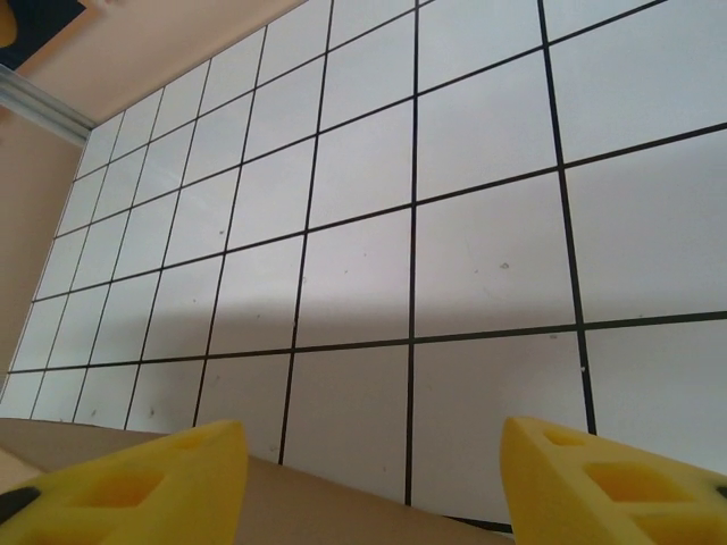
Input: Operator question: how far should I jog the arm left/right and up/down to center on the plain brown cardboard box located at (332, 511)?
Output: Left by 1.8 centimetres; down by 13.4 centimetres.
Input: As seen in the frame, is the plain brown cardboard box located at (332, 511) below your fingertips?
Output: Yes.
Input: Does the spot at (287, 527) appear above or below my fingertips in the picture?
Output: Below.
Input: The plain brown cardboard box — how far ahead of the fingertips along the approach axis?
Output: Approx. 8.1 centimetres.
